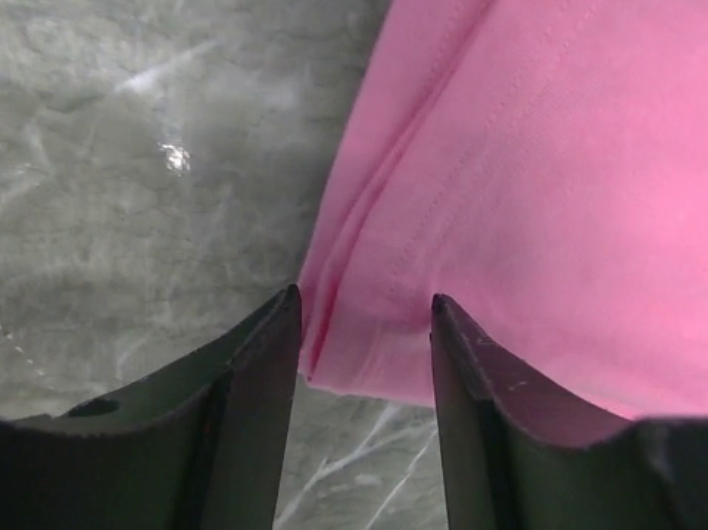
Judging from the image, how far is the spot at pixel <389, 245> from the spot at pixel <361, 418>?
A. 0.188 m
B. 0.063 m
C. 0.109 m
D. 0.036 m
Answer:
B.
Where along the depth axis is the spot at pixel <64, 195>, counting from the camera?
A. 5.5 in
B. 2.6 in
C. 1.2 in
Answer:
A.
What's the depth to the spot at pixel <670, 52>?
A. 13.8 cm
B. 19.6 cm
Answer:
A.
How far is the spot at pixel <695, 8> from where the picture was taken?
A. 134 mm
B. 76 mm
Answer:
A.
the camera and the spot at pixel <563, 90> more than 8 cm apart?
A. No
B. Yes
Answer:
B.
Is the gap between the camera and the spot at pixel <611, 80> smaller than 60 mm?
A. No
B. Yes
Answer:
A.
